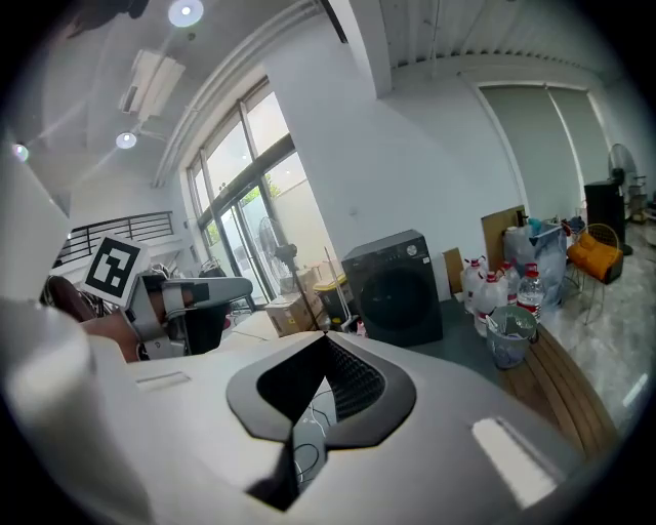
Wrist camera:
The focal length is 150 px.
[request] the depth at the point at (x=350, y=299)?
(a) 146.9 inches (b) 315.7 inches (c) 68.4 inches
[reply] (c) 68.4 inches
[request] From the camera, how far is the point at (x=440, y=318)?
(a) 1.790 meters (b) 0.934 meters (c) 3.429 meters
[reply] (b) 0.934 meters
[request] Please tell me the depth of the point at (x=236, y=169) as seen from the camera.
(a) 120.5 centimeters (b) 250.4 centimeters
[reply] (b) 250.4 centimeters
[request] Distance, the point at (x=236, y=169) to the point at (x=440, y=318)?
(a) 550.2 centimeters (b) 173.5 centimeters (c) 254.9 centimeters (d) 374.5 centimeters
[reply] (d) 374.5 centimeters
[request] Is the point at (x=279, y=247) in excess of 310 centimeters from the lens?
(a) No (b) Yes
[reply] (a) No
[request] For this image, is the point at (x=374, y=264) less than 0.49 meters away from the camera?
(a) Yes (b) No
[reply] (b) No
